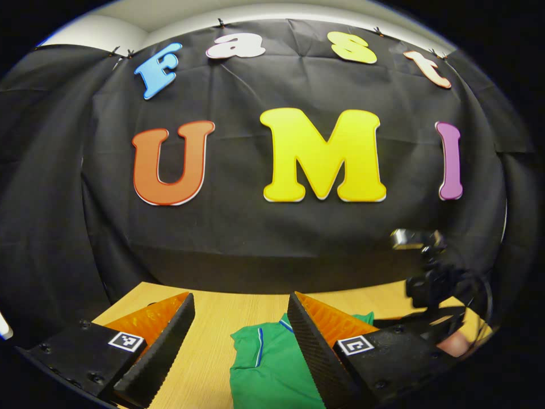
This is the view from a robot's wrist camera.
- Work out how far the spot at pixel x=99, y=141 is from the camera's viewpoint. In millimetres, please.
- ~397 mm
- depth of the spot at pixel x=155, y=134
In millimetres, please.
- ~424 mm
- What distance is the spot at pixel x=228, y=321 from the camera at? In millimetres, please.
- ~372 mm
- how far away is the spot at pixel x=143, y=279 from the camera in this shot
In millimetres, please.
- ~495 mm
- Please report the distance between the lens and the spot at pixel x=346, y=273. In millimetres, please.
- ~536 mm
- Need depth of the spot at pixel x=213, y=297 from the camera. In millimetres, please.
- ~467 mm
